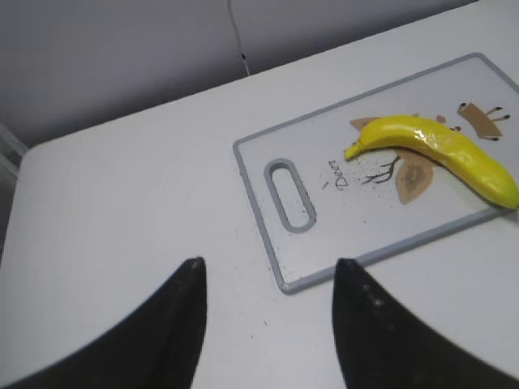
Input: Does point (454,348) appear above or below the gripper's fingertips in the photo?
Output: Below
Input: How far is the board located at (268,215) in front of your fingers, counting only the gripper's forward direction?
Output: Approximately 32.3 cm
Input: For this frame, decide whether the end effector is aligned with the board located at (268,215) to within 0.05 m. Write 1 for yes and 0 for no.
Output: 0
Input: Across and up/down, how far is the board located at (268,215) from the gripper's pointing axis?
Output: 0.6 cm to the right, then 12.9 cm down
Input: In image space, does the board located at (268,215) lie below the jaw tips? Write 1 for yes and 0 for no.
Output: 0
